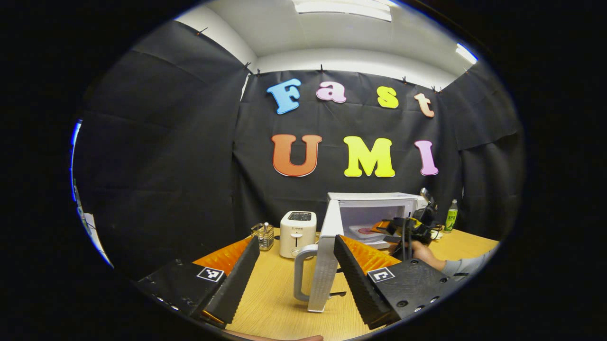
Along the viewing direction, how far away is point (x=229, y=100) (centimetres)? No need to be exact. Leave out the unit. 83
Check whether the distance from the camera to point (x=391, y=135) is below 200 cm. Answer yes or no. Yes
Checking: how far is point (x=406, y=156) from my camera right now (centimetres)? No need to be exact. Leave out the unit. 82
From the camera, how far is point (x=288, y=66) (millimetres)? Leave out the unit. 1034
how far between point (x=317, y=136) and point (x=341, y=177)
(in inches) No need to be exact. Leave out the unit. 13
